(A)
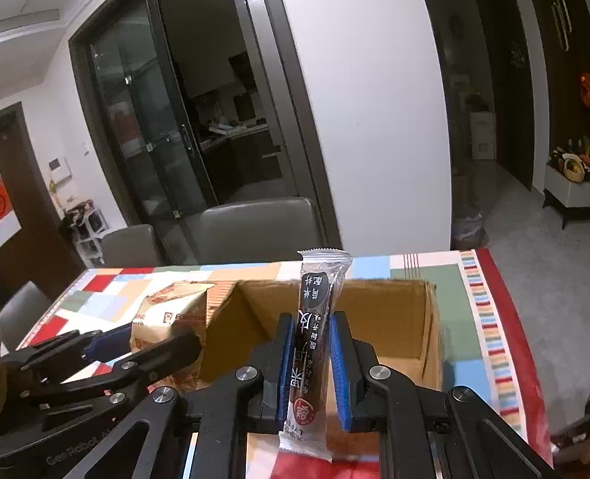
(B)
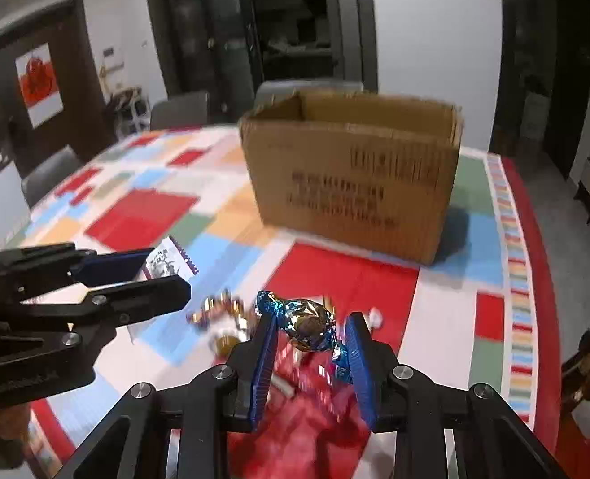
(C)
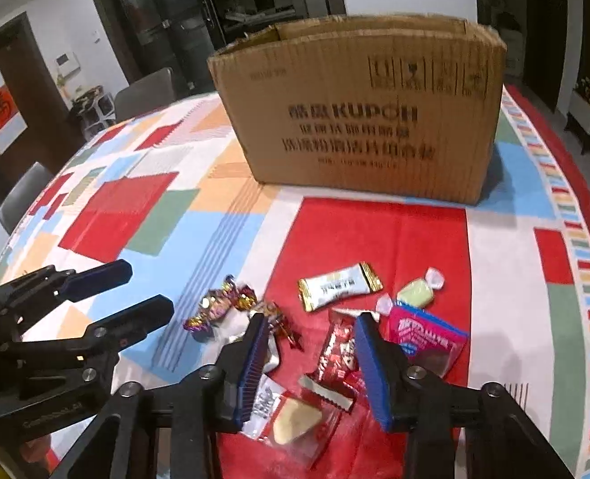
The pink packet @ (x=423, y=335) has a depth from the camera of 146 mm.
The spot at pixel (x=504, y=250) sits 180 mm from the camera.
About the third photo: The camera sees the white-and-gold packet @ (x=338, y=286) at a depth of 191 mm.
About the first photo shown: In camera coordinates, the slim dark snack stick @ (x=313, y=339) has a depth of 111 mm.
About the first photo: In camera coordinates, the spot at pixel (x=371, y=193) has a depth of 1288 mm.
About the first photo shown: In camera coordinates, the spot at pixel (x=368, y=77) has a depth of 990 mm.
